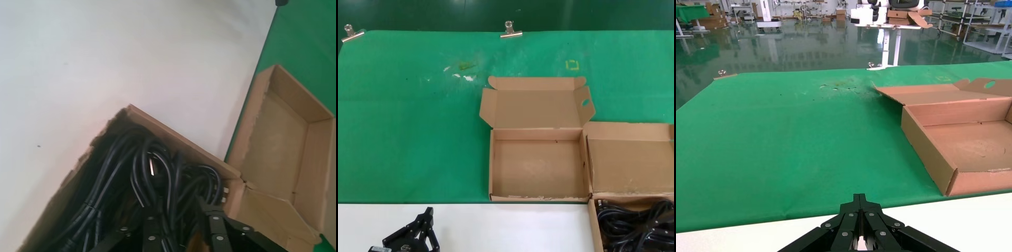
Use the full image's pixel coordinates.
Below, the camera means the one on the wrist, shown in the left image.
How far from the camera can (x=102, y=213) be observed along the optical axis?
21.6cm

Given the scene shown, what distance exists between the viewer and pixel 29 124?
247 millimetres

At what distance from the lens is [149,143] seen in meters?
0.248

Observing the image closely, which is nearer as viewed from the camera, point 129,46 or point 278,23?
point 129,46

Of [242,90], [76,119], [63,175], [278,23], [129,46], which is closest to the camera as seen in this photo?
[63,175]

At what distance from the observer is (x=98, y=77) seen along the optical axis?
296 millimetres

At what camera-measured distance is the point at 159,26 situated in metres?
0.364

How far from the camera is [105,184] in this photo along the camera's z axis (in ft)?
0.732

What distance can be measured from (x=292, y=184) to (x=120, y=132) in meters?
0.348

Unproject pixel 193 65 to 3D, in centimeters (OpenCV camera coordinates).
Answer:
(4.4, -10.4, 37.7)

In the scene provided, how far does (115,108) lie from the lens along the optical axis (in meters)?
0.297

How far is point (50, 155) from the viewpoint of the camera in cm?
24.9

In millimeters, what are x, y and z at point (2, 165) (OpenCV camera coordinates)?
(-173, 42, 227)

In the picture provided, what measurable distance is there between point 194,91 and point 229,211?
190 mm

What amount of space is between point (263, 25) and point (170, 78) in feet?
1.005

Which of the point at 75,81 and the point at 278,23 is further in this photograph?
the point at 278,23

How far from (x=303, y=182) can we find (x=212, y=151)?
205 millimetres
